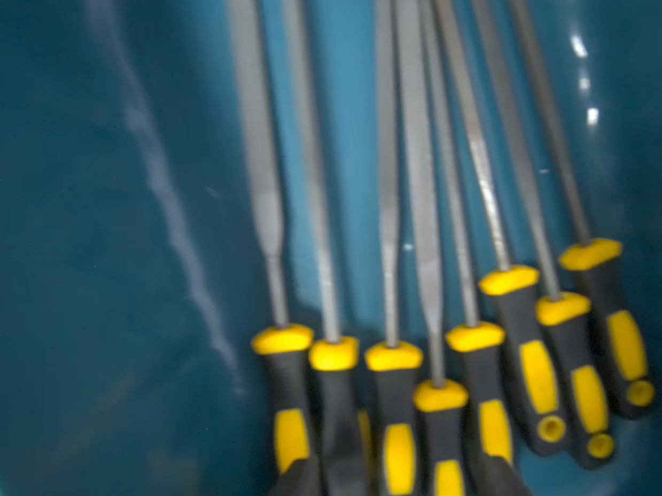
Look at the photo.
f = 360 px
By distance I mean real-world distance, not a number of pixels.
What is the Euclidean distance between point (153, 110) and point (349, 398)? No need to be exact. Tell me briefly.
Point (153, 110) and point (349, 398) sit about 95 mm from each other.

How far off is point (195, 117) from point (380, 443)? No need to be exact. Answer in a sentence.
The actual distance between point (380, 443) and point (195, 117) is close to 108 mm.

Let me know the depth of point (153, 110). No need to be exact. Answer in a sentence.
The estimated depth of point (153, 110) from the camera is 109 mm.

